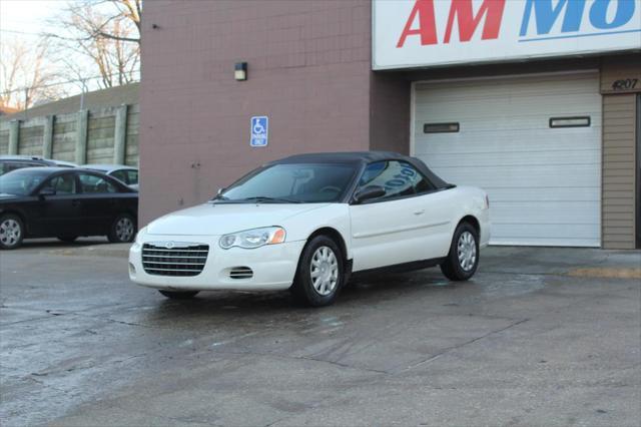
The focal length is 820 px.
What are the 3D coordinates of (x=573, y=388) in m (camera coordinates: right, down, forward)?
(1.54, 1.06, 5.00)

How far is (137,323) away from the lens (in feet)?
24.0

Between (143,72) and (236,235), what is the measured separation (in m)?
9.63

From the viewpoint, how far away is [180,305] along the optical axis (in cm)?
820

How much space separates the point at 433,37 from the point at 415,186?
4.91 metres

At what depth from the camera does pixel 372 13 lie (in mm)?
13578

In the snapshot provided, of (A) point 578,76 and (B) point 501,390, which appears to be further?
(A) point 578,76

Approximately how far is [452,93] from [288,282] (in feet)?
26.3

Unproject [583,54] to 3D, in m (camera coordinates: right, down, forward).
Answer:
(3.96, -2.39, 12.40)

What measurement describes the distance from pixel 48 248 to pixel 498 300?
9638 millimetres

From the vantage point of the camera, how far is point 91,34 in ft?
152

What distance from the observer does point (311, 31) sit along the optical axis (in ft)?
46.4

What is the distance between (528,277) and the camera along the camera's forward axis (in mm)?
10078

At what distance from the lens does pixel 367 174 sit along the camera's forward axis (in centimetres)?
862

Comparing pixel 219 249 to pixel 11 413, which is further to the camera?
pixel 219 249

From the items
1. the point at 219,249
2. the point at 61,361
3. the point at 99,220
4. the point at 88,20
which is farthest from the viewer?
the point at 88,20

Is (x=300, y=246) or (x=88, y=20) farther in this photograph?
(x=88, y=20)

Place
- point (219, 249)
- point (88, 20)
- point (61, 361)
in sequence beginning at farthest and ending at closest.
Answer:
point (88, 20) → point (219, 249) → point (61, 361)

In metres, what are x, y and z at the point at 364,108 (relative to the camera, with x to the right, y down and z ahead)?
(0.72, -1.73, 13.62)

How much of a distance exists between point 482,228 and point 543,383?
496cm

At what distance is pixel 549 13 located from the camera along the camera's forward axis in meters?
12.5

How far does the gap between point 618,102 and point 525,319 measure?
696 cm

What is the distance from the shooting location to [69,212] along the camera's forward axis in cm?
1498
